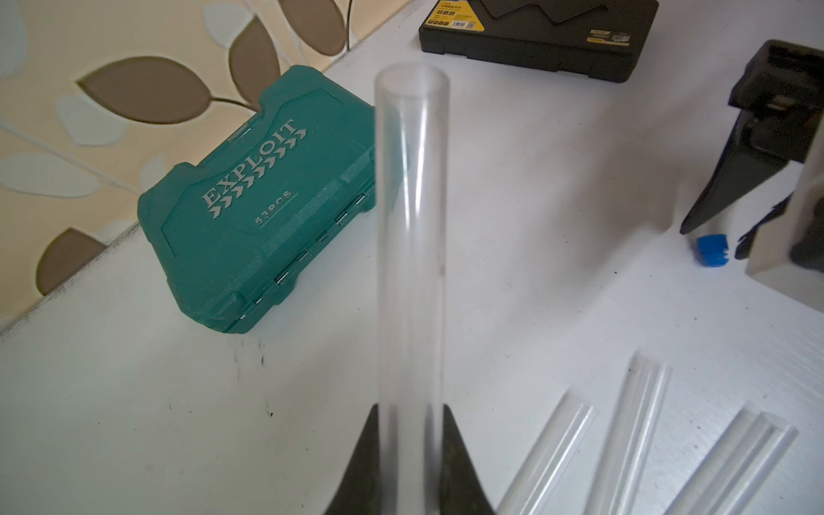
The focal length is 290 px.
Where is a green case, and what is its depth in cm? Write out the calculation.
Location: (238, 217)
Edge pixels: (169, 284), (373, 110)
Span in pixels = √((373 - 169)² + (284 - 110)²) = 268 px
Actual span ≈ 23.0 cm
Depth = focal length · actual span / span in pixels = 290 · 23.0 / 268 = 24.9 cm
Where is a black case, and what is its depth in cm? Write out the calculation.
Location: (582, 36)
Edge pixels: (420, 41), (645, 41)
Span in pixels = 645 - 420 = 225 px
Actual span ≈ 24.0 cm
Depth = focal length · actual span / span in pixels = 290 · 24.0 / 225 = 30.9 cm
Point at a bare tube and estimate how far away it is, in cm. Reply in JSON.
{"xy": [625, 453], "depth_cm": 18.2}
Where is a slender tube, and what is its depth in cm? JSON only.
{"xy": [542, 469], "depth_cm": 18.8}
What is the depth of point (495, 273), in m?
0.244
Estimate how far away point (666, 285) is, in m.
0.214
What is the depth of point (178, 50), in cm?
32.5
